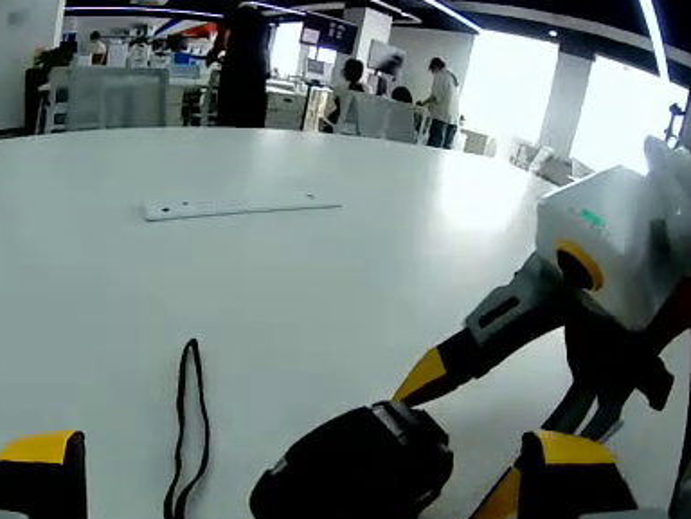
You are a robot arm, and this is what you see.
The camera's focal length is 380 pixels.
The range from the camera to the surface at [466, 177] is 1.12 m.
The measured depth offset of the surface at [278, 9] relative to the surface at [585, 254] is 5.45 m.
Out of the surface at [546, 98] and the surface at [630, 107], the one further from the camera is the surface at [546, 98].
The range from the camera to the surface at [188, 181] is 0.55 m.
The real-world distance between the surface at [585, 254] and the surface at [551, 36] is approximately 6.50 m.
